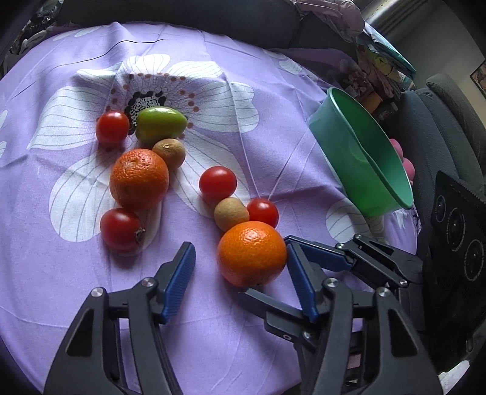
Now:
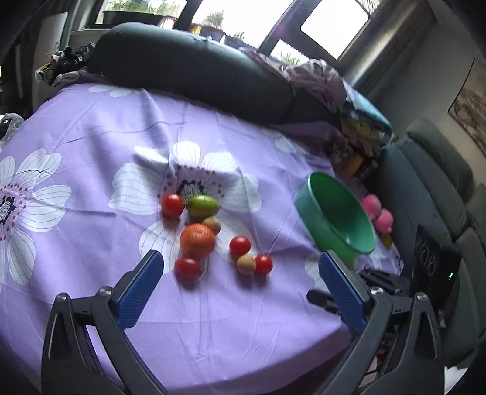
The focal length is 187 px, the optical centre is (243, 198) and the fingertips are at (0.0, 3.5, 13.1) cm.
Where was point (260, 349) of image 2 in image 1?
[244, 376]
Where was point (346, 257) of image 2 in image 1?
[382, 209]
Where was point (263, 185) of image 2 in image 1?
[261, 97]
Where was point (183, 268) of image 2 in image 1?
[111, 230]
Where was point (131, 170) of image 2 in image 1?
[64, 94]
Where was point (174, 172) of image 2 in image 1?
[123, 84]
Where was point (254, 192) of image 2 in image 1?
[246, 104]
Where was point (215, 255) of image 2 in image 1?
[175, 202]
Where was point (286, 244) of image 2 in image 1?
[297, 184]
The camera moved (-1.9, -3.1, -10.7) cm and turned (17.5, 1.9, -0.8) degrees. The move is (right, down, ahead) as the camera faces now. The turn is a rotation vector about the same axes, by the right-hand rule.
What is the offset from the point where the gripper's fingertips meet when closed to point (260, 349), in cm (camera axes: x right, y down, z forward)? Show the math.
Same point in image 1: (244, 376)
Lens distortion: too large to triangulate
Depth by eye ≈ 14.6 cm
Right of the camera ≈ 1.7 cm
Down from the camera ≈ 15.5 cm
Offset = (right, down, depth) - fingertips = (1.7, 15.5, 14.6) - (0.0, 3.5, 13.1) = (1.7, 12.0, 1.5) cm
Between the fingers? no
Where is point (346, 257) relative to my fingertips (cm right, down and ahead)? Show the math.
Same point in image 1: (382, 209)
Lens distortion: too large to triangulate
Depth by eye ≈ 27.7 cm
Right of the camera ≈ 17.8 cm
Down from the camera ≈ 10.2 cm
Offset = (right, down, depth) - fingertips = (17.8, 10.2, 27.7) - (0.0, 3.5, 13.1) = (17.8, 6.7, 14.6) cm
Between the fingers? no
